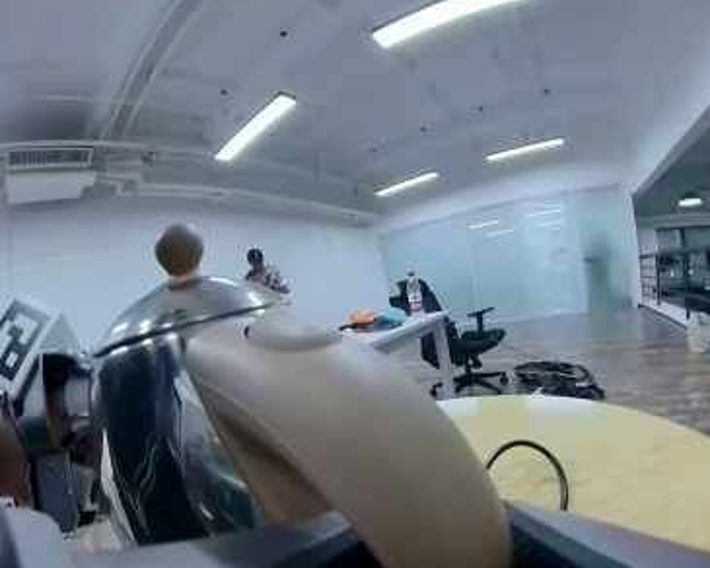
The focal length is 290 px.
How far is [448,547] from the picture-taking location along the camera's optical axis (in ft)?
0.17

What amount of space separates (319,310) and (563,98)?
530.7 centimetres

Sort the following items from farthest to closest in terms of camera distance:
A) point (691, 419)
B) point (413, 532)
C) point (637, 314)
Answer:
point (637, 314)
point (691, 419)
point (413, 532)

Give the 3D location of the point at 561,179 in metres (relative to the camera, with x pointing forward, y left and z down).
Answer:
(4.422, -3.480, -2.087)

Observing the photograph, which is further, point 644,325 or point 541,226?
point 541,226

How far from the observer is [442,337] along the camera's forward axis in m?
1.44

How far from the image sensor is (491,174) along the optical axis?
5.24 meters

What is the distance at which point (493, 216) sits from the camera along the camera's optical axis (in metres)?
5.24

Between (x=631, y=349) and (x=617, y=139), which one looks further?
(x=617, y=139)

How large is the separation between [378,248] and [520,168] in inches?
134.15

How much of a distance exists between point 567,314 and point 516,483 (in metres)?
5.42

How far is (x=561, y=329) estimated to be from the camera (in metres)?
3.35

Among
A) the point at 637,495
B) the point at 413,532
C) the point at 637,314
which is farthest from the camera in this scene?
the point at 637,314

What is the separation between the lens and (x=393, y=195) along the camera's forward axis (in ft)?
21.41

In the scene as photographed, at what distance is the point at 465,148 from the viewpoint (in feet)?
17.22

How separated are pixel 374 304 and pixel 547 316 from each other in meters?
3.51

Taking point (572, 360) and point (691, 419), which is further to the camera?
point (572, 360)

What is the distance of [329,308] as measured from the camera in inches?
218.88

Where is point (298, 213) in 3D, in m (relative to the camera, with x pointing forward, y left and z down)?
(5.618, 1.030, -1.279)

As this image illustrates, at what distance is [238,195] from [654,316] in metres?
6.26

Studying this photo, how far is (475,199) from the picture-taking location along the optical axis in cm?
543.0

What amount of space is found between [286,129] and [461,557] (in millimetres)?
5210

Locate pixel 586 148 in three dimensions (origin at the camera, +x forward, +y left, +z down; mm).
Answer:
(4104, -3800, -2688)
